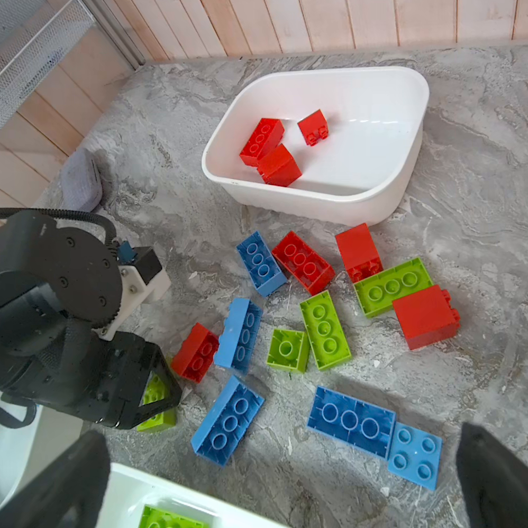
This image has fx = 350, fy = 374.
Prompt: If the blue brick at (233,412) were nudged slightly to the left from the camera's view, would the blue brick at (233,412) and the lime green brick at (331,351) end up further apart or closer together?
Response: further apart

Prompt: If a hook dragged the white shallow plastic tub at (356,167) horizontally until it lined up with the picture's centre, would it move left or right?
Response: left

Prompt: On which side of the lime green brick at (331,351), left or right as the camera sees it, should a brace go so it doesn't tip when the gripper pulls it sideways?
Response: left

